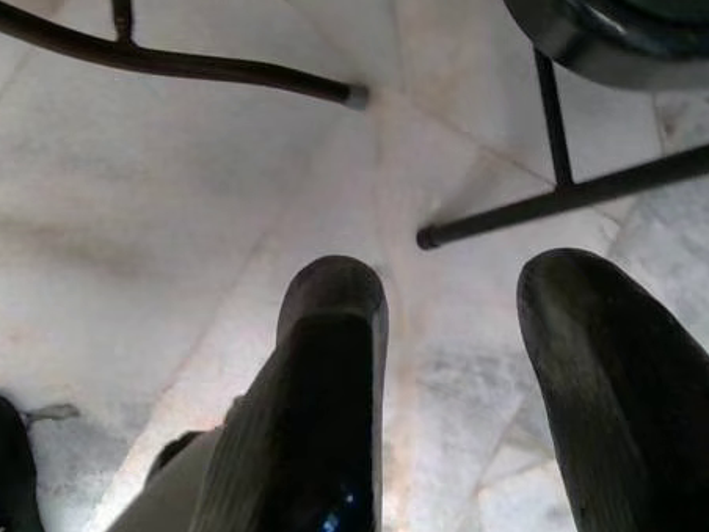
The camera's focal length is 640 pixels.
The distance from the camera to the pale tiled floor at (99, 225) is 25.1 in.
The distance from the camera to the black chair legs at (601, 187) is 17.6 in.
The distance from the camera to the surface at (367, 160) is 25.5 in.
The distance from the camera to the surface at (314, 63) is 25.7 in.
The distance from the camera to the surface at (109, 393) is 24.9 in.
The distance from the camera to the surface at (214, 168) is 25.3 in.
